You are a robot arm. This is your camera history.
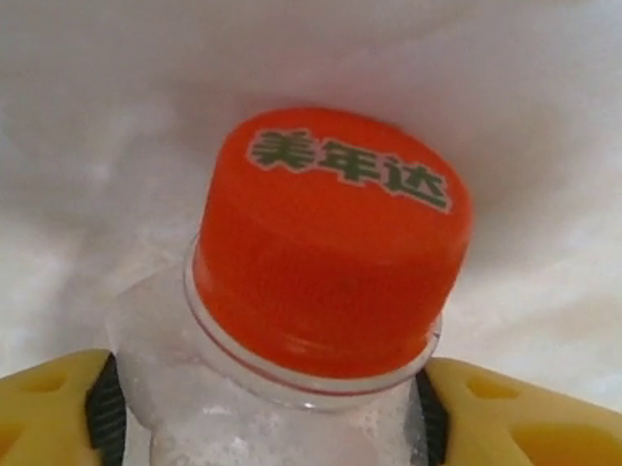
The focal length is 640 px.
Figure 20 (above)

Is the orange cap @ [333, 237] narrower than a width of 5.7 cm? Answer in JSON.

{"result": true}

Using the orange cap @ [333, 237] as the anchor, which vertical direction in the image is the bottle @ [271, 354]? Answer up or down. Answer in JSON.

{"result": "down"}

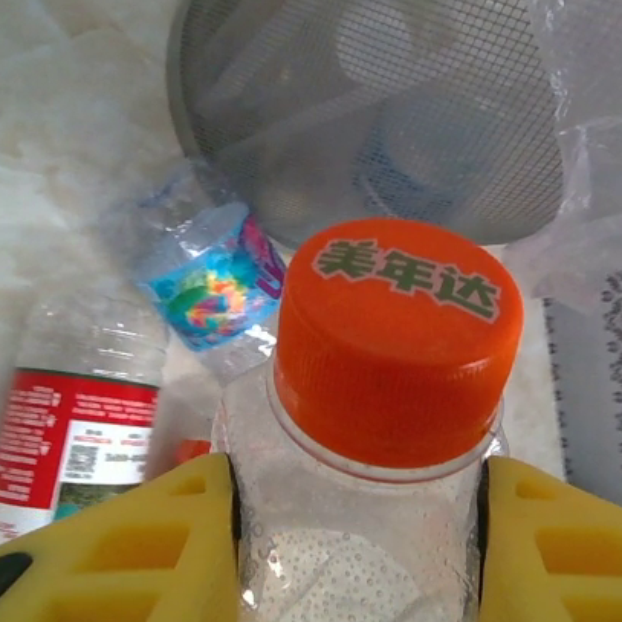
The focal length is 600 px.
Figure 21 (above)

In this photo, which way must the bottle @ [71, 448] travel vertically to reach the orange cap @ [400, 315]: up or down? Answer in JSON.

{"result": "up"}

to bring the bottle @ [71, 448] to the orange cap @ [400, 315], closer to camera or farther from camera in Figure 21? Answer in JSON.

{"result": "closer"}

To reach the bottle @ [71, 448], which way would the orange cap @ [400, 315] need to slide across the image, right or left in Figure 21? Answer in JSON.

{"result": "left"}

